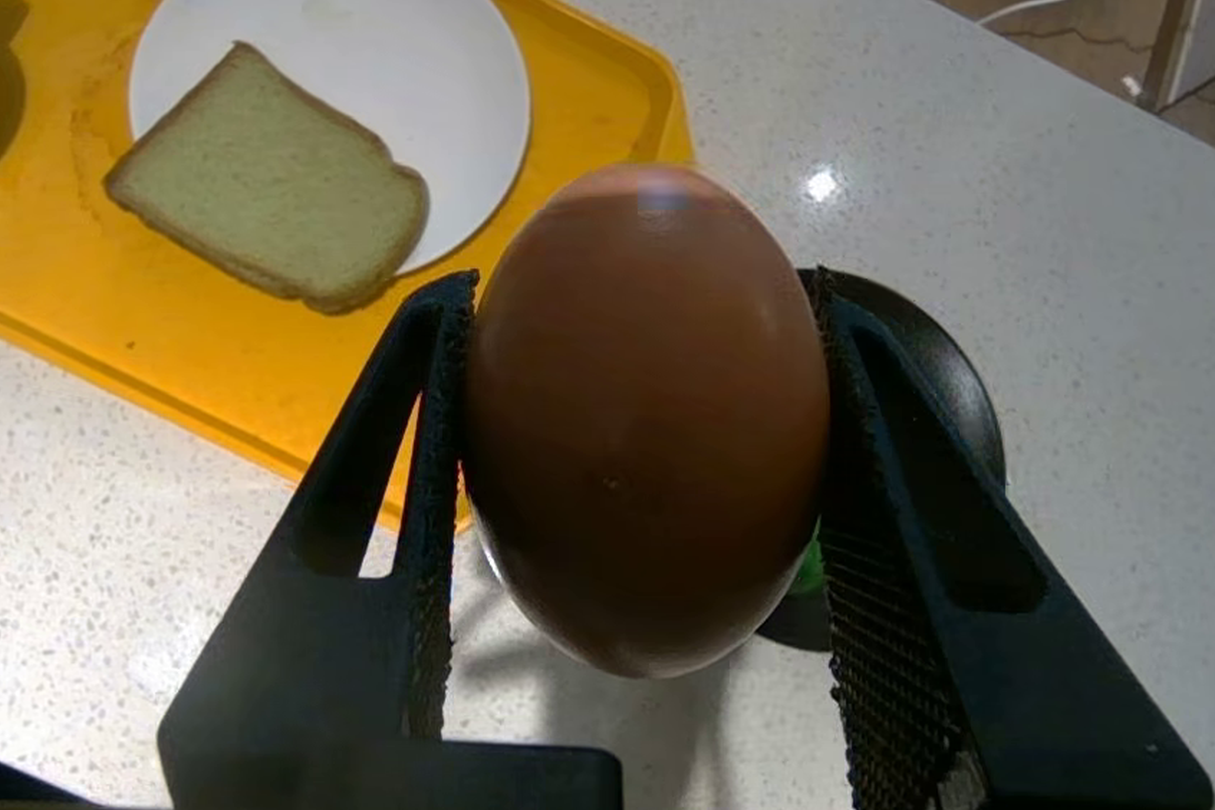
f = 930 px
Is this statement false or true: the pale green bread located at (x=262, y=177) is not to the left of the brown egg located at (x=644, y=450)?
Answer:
false
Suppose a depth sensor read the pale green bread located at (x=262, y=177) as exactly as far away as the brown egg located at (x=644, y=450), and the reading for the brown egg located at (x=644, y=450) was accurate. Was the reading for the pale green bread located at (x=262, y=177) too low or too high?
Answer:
too low
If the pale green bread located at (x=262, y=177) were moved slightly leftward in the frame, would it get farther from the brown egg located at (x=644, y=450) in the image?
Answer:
yes
